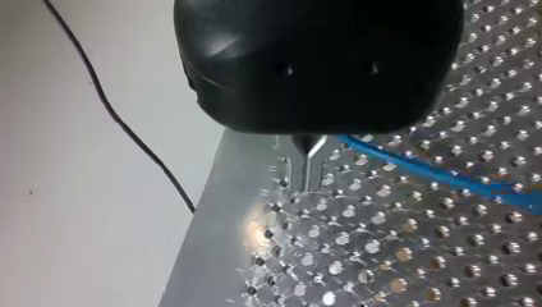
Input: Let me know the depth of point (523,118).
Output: About 10.7 in
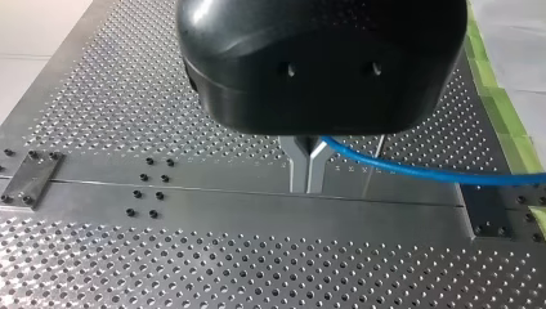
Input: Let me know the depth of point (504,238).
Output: About 19.8 in
